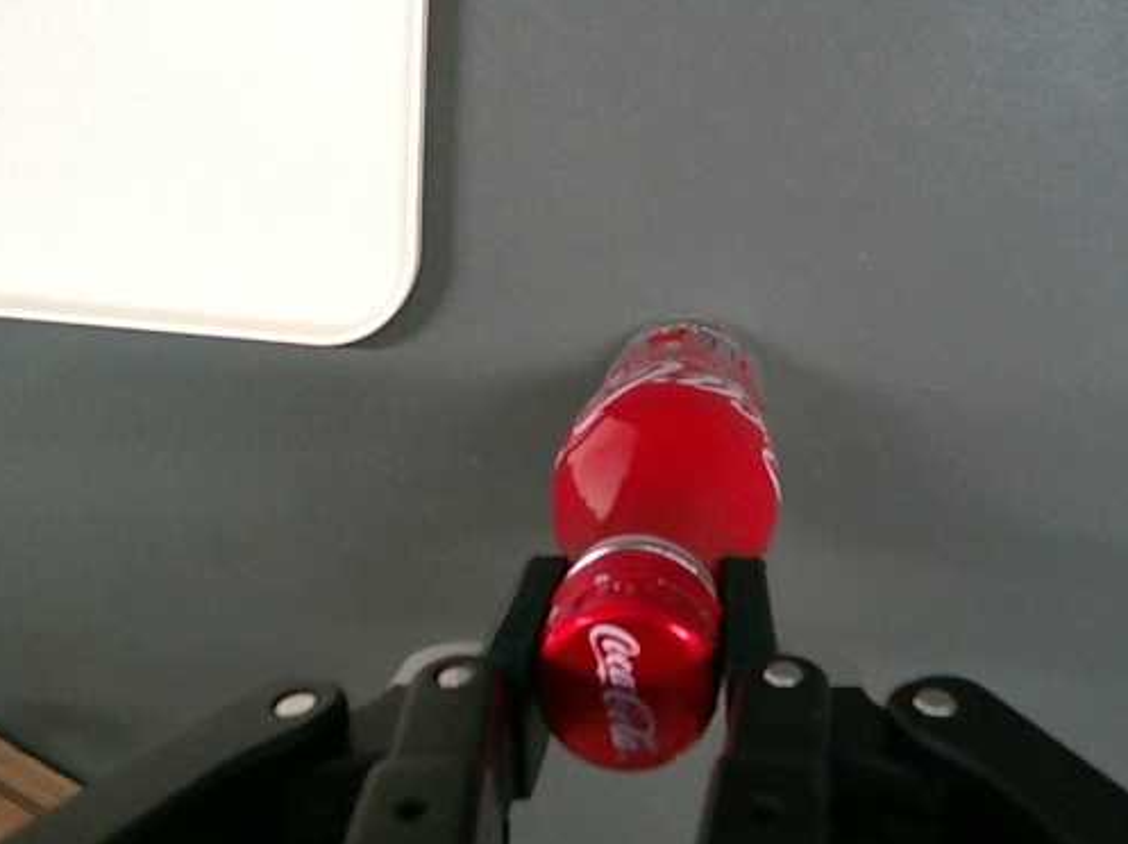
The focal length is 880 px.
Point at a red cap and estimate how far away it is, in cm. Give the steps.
Pixel: (634, 634)
Opposite edges: (626, 770), (633, 539)
Span in pixels = √((633 − 626)² + (770 − 539)²) = 231 px
Actual span ≈ 3.2 cm
Distance = focal length × actual span / span in pixels = 880 × 3.2 / 231 = 12.2 cm
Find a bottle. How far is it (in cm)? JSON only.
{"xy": [663, 488], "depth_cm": 16.0}
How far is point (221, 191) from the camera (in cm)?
29.4
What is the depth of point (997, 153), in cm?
28.0
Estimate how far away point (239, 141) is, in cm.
29.2
